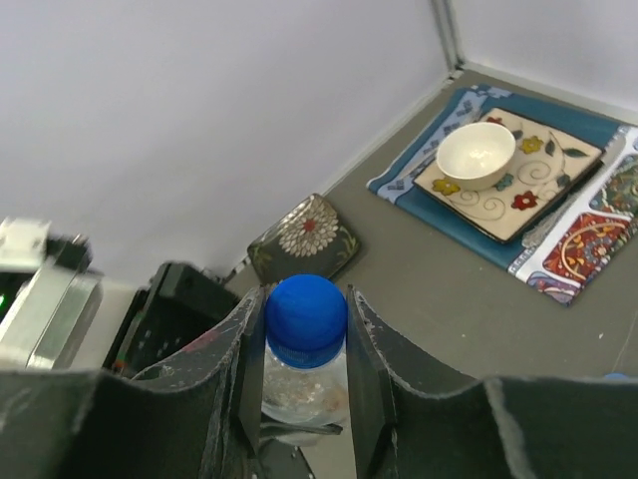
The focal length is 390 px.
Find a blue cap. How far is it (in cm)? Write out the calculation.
Pixel: (306, 308)
Endpoints: (306, 274), (306, 367)
Apparent span = 367 − 274 = 93 px
True span ≈ 3.2 cm
Distance from the camera = focal length × true span ÷ apparent span = 390 × 3.2 ÷ 93 = 13.4 cm
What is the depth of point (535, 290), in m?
0.532
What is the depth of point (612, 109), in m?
0.628
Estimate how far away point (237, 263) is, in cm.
89.1
